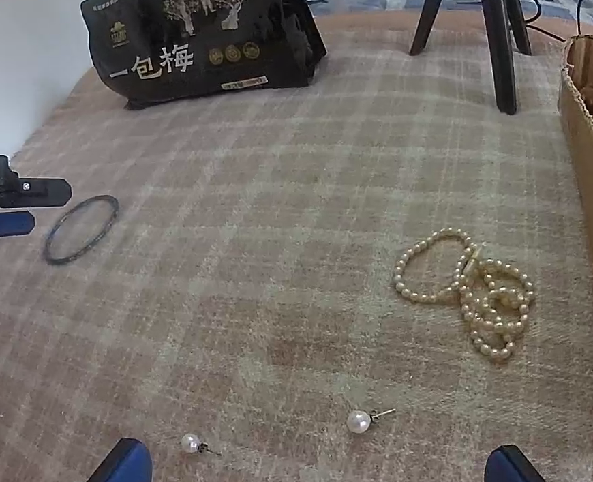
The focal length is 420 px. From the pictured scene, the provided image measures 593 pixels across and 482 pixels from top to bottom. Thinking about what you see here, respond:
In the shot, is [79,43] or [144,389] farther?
[79,43]

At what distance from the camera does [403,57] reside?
36.3 cm

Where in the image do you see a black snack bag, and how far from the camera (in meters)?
(202, 48), 0.364 meters

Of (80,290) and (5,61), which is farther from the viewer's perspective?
(5,61)

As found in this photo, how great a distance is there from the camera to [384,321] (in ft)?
0.578

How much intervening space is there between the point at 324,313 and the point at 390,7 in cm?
53.4

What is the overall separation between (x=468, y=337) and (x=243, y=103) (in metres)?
0.283

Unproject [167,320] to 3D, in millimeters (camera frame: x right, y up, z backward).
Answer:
(-68, -40, -210)

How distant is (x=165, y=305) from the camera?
0.217 meters

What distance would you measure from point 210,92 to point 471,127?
0.249m

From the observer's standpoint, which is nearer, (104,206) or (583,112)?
(583,112)

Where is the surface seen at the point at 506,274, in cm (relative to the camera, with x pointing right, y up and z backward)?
(9.6, -1.2, -17.6)

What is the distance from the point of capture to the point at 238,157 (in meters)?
0.299

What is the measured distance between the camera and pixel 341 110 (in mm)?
310

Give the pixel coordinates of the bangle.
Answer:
(49, 252)

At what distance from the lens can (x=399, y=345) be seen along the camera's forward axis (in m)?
0.166

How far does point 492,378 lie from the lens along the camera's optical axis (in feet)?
0.479

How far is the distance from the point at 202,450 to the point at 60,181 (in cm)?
20.1

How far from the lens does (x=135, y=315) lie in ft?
0.715
